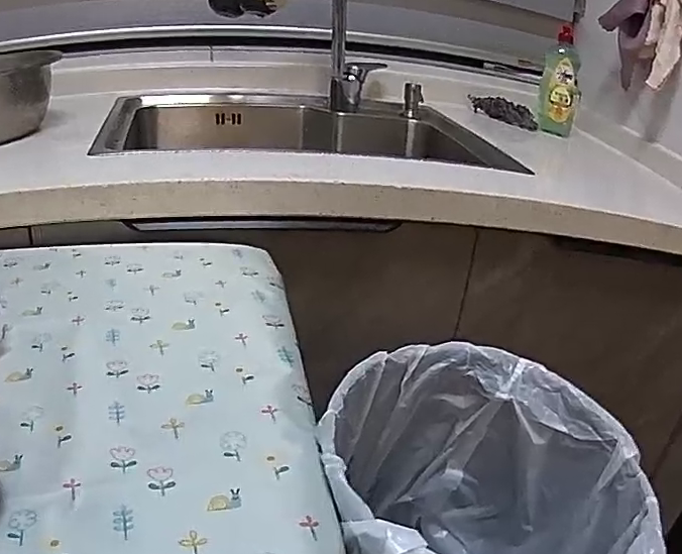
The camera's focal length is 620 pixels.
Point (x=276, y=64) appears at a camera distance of 1144 mm.
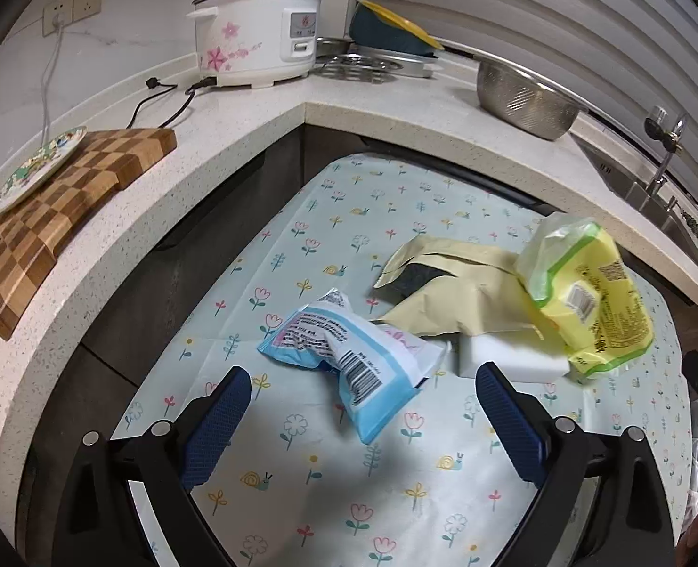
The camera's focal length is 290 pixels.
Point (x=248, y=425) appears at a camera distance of 179 mm.
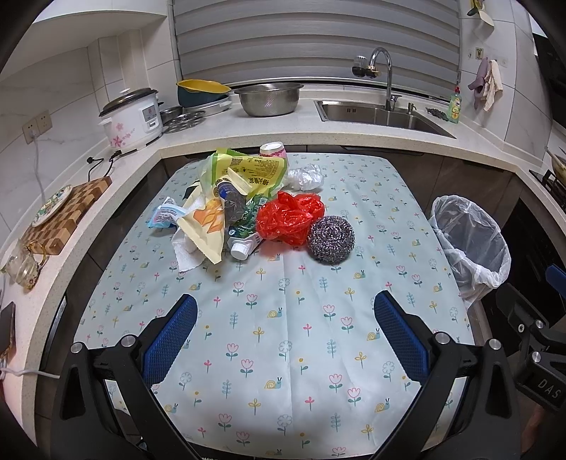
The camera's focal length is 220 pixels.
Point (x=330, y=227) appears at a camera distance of 336 mm.
